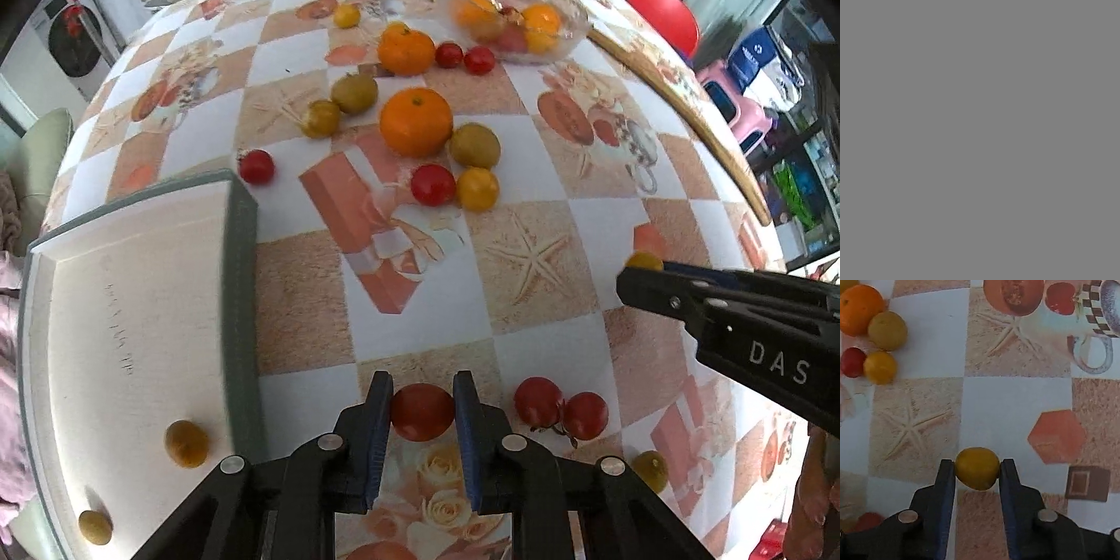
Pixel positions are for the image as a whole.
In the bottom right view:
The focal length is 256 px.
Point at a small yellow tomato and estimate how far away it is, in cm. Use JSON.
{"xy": [977, 468], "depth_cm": 11.2}
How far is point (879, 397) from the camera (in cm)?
16.4
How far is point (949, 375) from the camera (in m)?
0.156
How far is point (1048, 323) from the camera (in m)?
0.149
